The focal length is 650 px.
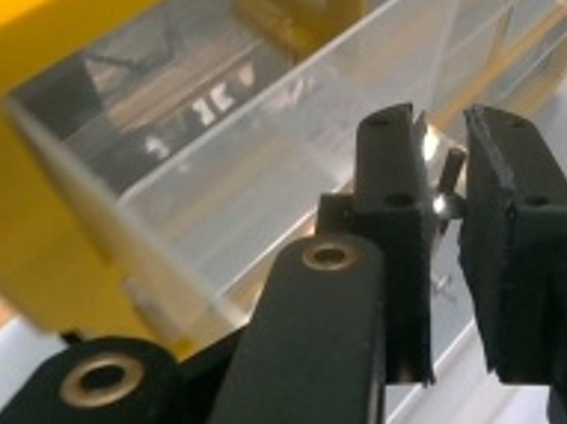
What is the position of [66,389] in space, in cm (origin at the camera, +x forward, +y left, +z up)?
(6.6, 2.0, -1.7)

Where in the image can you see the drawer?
(265,149)

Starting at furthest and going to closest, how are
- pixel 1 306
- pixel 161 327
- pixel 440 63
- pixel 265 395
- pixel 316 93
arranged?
1. pixel 1 306
2. pixel 161 327
3. pixel 440 63
4. pixel 316 93
5. pixel 265 395

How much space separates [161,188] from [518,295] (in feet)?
0.26

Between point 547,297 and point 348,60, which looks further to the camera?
point 348,60

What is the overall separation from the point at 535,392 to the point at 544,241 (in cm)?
34.9

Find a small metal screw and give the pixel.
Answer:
(443, 197)

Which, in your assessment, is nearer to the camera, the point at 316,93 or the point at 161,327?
the point at 316,93

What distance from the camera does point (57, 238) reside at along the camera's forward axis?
17.4 cm

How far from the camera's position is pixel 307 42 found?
0.864ft

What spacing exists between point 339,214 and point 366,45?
0.268 feet

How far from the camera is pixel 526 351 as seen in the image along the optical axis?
0.09 m

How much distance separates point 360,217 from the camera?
0.09 meters

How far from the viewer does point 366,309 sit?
70 mm

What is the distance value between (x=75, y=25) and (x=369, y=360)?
3.99 inches

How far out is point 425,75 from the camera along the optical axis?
200 millimetres

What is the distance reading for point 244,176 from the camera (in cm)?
15.9

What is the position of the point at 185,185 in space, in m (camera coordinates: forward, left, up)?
(0.144, 0.020, 0.006)

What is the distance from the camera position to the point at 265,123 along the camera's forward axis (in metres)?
0.15
